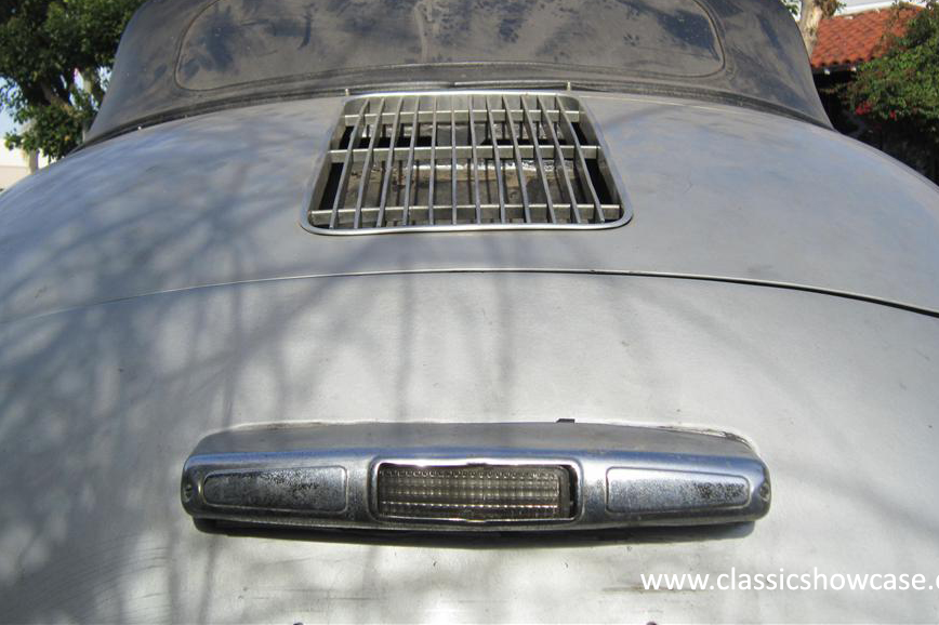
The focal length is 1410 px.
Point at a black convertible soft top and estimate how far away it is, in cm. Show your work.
Location: (455, 31)
Edges: (123, 37), (793, 26)
Size in pixels = √((793 − 123)² + (37 − 26)²) = 670 px
Actual size ≈ 118.0 cm
Depth = focal length × actual size / size in pixels = 1410 × 118.0 / 670 = 248.3 cm
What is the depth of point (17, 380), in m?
1.611
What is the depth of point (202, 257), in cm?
170.1
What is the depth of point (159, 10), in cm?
267.8
